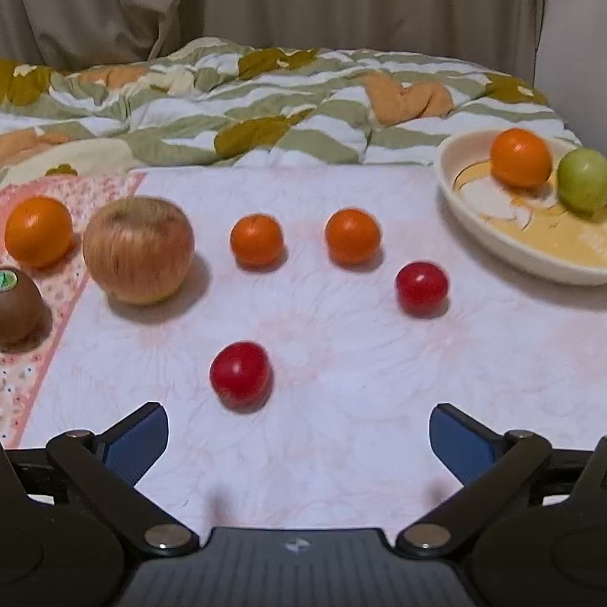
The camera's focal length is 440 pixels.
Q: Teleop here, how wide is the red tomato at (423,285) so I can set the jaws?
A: 3.1 cm
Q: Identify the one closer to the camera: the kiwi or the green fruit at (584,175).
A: It's the kiwi.
